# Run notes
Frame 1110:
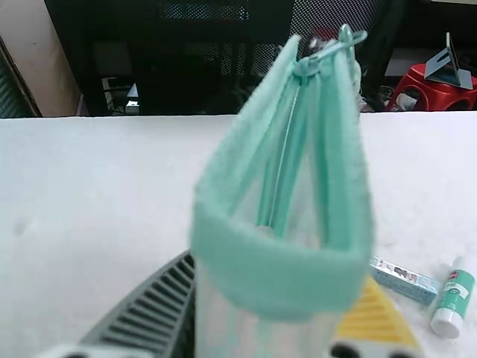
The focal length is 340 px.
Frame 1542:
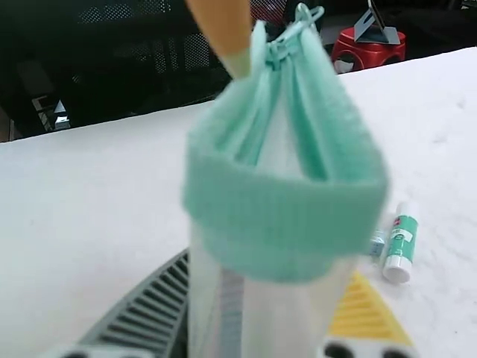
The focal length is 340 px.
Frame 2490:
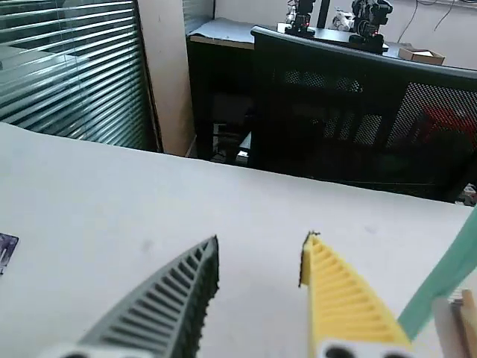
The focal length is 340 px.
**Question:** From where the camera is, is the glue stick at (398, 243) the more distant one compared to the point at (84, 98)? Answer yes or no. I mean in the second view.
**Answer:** no

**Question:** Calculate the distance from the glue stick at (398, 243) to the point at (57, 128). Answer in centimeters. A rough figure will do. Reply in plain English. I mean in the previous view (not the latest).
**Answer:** Best guess: 62 cm.

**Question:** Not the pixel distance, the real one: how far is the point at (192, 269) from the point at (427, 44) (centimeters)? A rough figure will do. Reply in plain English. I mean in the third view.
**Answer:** 197 cm

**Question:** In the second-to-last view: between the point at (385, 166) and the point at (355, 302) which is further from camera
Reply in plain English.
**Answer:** The point at (385, 166) is further.

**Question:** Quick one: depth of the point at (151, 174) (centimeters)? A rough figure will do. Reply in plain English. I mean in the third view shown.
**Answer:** Its depth is about 48 cm.

